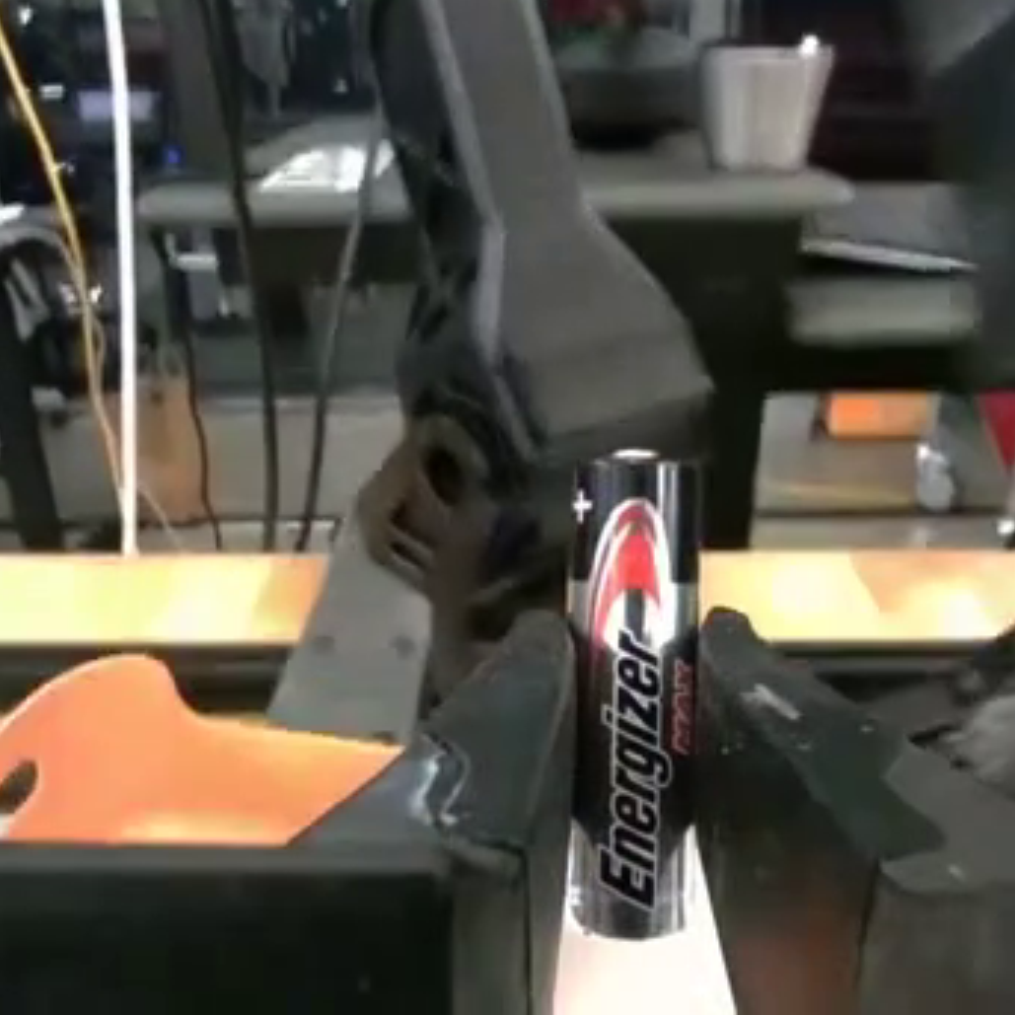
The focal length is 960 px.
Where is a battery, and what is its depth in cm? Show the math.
Position in the image: (634, 501)
Edge pixels: (622, 936), (638, 454)
Size in pixels = √((638 − 622)² + (936 − 454)²) = 482 px
Real size ≈ 4.8 cm
Depth = focal length × real size / size in pixels = 960 × 4.8 / 482 = 9.6 cm
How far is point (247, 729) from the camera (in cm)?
29.1
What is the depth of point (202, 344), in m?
0.71
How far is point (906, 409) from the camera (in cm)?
245.0
